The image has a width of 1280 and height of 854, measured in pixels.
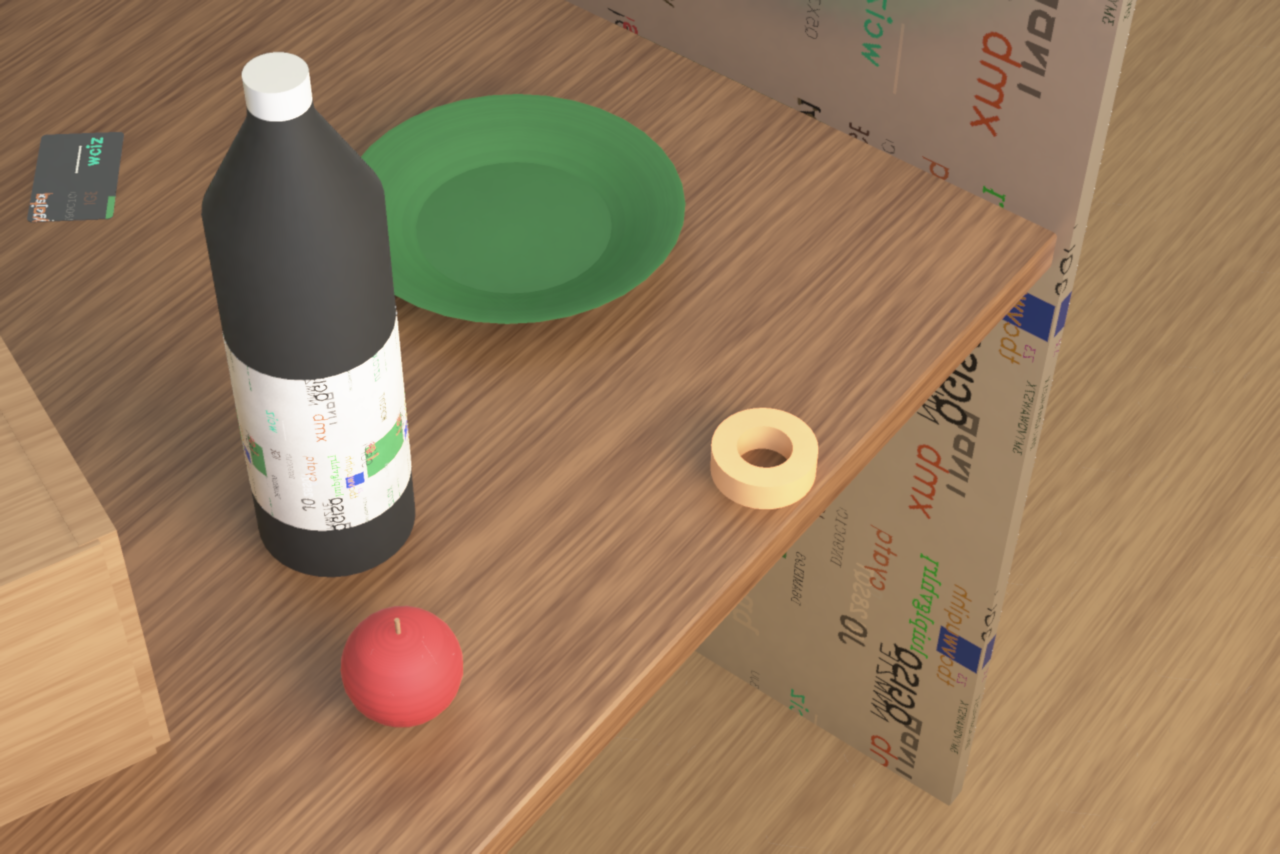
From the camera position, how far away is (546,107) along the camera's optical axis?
1424mm

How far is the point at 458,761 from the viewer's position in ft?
3.608

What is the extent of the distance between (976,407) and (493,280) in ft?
1.269

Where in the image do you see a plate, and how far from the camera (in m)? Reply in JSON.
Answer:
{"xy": [524, 207], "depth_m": 1.382}

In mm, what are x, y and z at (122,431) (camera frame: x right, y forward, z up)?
(-300, 1251, -3)

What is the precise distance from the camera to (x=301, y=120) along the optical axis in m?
0.988

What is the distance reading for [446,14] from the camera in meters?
1.526

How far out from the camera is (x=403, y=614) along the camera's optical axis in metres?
1.093

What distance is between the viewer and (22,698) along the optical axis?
3.337ft

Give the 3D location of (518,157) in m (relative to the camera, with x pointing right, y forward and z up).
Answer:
(-0.080, 1.413, 0.176)

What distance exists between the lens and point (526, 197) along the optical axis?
4.555 feet

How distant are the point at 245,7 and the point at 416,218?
0.264 m

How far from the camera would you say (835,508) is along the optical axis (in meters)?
1.700

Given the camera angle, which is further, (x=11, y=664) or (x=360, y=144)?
(x=360, y=144)

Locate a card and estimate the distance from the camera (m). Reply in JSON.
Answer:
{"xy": [76, 177], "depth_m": 1.401}

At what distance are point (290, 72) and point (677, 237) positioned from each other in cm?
40.1

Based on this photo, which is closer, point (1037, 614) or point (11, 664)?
point (11, 664)

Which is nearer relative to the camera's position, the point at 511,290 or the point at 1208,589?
the point at 511,290

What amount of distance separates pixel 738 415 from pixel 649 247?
0.501 feet
